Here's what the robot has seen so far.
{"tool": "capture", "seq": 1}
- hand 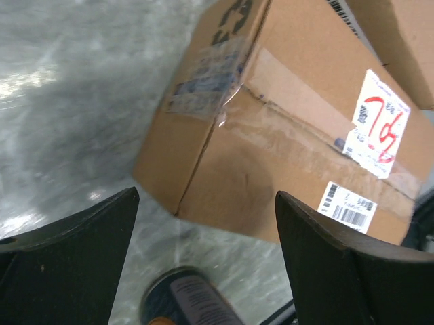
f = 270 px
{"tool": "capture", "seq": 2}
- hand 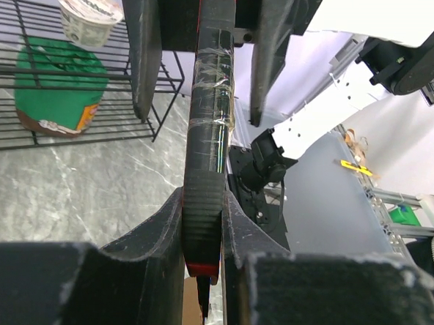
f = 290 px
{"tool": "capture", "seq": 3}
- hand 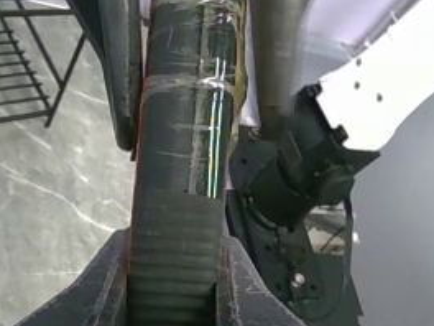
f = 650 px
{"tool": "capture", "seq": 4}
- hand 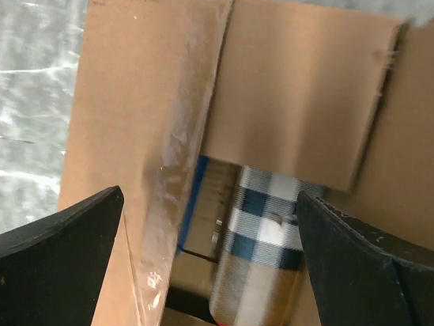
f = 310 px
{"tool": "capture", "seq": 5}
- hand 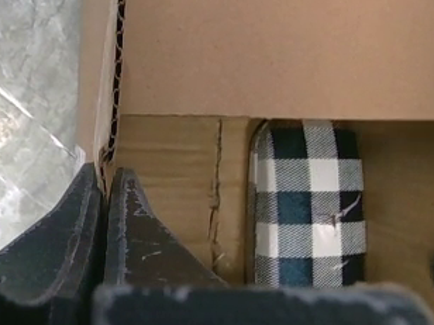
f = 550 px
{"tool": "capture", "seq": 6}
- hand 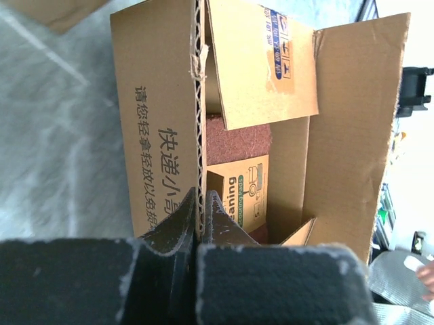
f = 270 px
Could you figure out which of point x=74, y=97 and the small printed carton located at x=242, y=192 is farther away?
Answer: the small printed carton located at x=242, y=192
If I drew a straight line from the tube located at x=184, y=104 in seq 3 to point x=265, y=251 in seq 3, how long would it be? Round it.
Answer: 50 cm
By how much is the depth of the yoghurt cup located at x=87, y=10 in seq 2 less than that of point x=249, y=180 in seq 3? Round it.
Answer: 21 cm
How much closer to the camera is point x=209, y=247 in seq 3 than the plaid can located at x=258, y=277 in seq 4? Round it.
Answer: 12 cm
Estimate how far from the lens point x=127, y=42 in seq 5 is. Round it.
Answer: 19 cm
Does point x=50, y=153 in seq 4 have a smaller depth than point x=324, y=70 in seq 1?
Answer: no
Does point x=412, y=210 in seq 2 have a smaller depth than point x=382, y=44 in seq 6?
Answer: no
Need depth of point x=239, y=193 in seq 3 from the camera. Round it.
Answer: 63 cm
